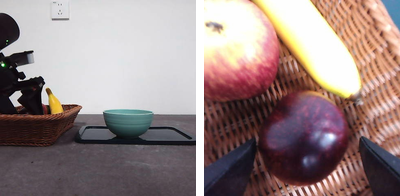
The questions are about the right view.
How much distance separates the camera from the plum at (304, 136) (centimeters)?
Roughly 10.1 centimeters.

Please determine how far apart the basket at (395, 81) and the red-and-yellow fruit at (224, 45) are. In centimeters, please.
Around 11.9 centimeters.

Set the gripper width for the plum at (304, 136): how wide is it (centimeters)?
It's about 5.0 centimeters across.

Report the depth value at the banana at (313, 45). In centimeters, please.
It's roughly 14.3 centimeters from the lens.

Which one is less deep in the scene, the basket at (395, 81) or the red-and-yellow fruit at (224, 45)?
Should be the red-and-yellow fruit.

